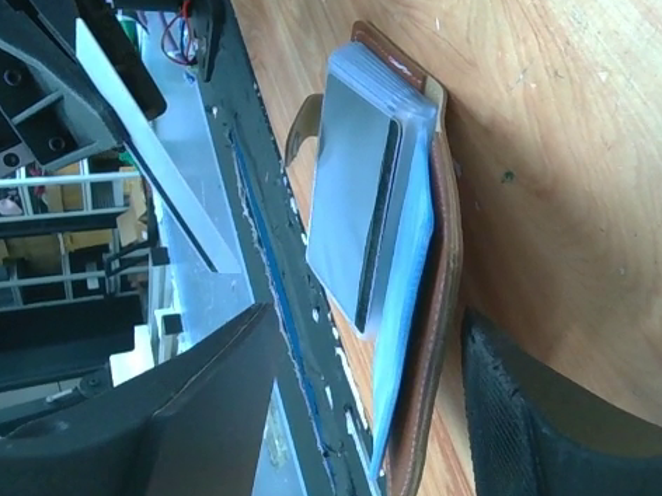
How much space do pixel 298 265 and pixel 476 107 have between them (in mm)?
193

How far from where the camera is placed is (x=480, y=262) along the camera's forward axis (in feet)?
0.60

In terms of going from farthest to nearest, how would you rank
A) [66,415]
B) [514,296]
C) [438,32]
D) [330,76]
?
[330,76] > [438,32] > [514,296] > [66,415]

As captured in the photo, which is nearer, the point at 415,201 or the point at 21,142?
the point at 415,201

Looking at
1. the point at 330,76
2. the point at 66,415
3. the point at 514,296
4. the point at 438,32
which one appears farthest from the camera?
the point at 330,76

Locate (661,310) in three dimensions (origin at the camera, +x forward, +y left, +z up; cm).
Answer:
(12.2, -7.0, -1.3)

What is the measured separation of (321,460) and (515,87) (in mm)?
248

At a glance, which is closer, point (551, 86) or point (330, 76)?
point (551, 86)

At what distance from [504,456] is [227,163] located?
416 millimetres

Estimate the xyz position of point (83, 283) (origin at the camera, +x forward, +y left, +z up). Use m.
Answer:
(5.358, 2.091, -0.303)

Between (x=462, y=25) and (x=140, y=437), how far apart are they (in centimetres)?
15.0

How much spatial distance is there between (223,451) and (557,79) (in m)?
0.11

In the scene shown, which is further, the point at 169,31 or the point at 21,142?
the point at 169,31

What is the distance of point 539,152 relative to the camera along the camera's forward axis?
0.498 ft

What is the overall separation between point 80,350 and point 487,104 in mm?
5066

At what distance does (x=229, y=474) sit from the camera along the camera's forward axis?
0.11 meters

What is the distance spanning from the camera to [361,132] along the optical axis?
0.20 meters

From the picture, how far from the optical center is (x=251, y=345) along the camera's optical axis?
0.12 metres

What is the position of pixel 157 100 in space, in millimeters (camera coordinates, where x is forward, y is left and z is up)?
(286, 79, 69)

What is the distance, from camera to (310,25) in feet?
0.96

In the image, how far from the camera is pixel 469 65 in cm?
17.6

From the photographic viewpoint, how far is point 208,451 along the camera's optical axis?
0.10 meters

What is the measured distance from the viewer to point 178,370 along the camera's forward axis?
0.334ft
